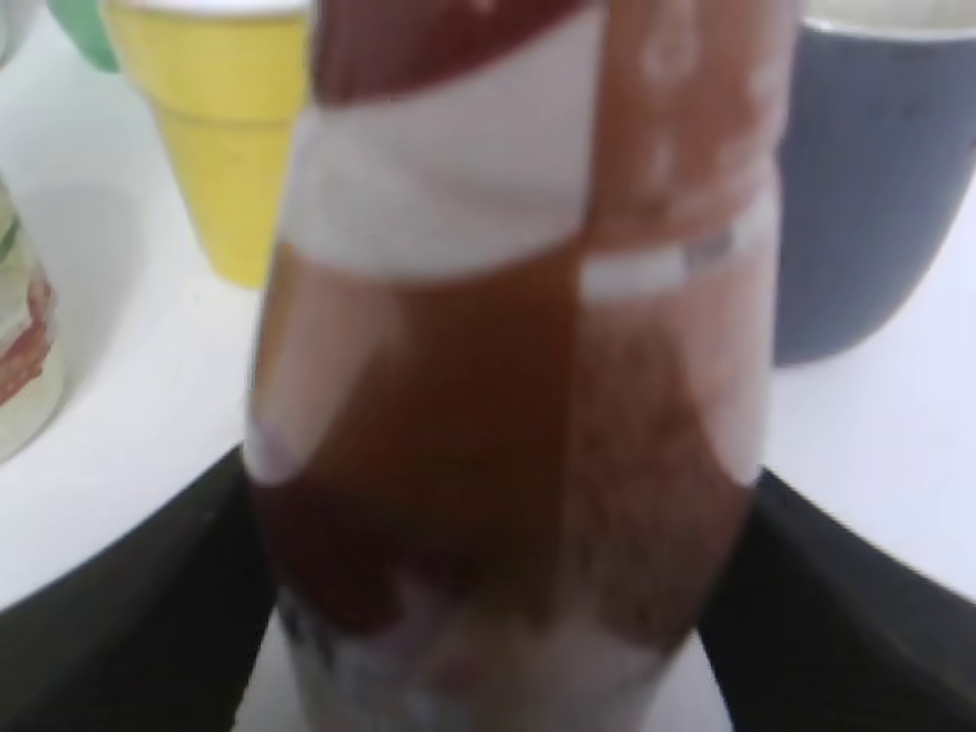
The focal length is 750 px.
Sighting down the gripper, is the cup near x=218, y=64 within 4 cm of that line? Reply YES or NO.
=> NO.
Along the direction of approach, how far does the cup near x=218, y=64 lie ahead of the tips (centimetres)?
=> The remaining forward travel before the fingers are even with the cup near x=218, y=64 is 5.5 cm.
